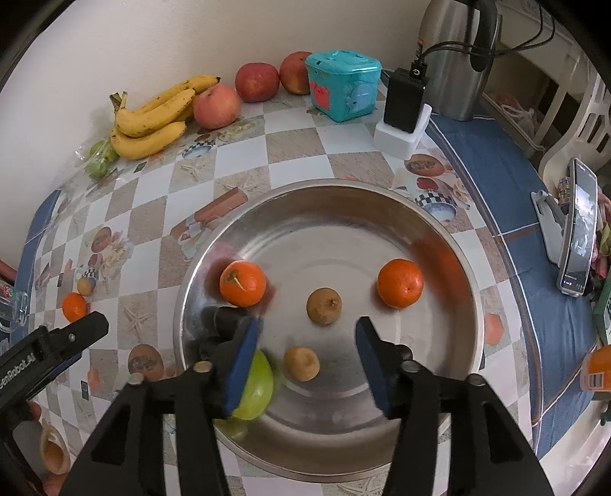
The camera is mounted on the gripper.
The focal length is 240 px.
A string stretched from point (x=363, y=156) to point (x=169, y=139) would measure 28.5cm.
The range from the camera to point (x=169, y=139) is 28.0cm.
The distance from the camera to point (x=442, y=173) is 22.5cm.
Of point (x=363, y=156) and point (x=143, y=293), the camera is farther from point (x=363, y=156).
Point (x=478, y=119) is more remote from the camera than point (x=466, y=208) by 6.7cm.
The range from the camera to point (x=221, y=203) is 23.4cm.
